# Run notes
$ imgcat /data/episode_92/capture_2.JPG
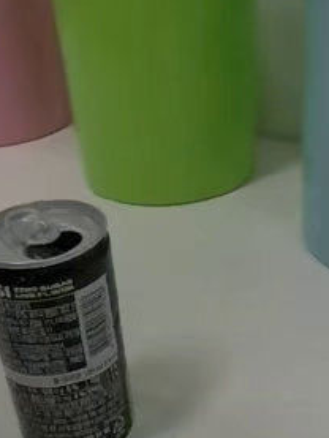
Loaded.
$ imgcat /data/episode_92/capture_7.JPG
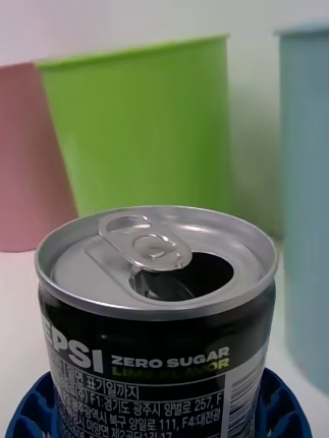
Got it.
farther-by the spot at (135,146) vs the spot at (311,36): 11.4 centimetres.
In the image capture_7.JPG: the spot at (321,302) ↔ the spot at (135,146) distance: 16.5 centimetres.
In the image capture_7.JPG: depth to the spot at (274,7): 37.4 centimetres.
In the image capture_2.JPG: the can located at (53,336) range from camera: 22.8 centimetres.
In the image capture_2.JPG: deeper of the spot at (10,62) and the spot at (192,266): The spot at (10,62).
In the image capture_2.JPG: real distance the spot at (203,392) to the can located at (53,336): 10.1 centimetres.
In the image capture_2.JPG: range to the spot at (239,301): 36.4 centimetres.
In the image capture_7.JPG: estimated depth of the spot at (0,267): 48.8 centimetres.
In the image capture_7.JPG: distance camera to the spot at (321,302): 23.7 centimetres.
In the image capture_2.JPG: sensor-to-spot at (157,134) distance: 45.9 centimetres.
